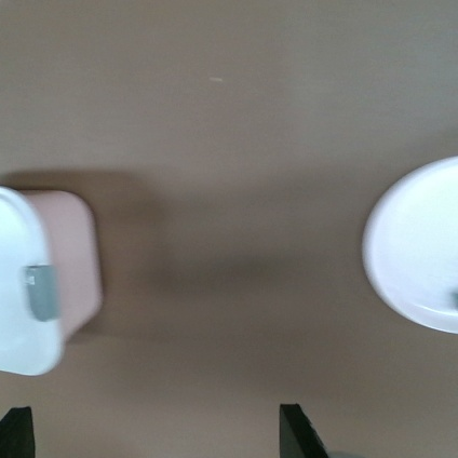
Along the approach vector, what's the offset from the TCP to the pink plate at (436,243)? 27.6 cm
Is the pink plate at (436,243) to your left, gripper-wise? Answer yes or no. No
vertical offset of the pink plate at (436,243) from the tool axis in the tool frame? Up: 4.6 cm
